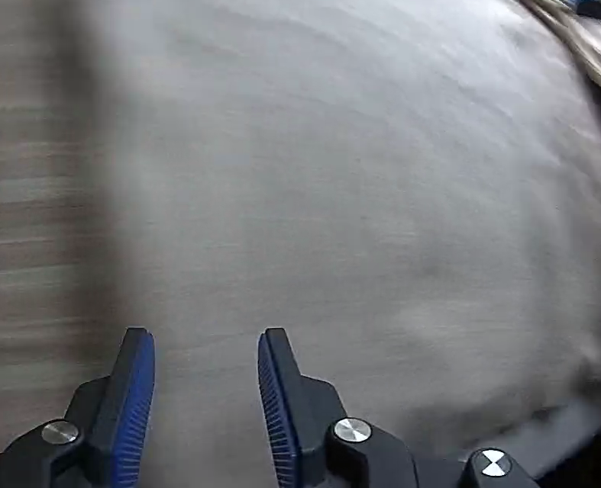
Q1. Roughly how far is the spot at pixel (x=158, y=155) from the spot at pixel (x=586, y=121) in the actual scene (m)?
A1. 0.31 meters

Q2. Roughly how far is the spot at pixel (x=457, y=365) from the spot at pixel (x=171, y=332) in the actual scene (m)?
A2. 0.12 meters

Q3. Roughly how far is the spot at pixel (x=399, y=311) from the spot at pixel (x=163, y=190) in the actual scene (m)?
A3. 0.10 meters

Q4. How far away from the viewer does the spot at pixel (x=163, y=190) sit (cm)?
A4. 16 centimeters

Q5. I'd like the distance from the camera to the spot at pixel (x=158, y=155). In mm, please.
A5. 165 millimeters

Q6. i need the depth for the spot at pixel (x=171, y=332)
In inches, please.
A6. 6 inches

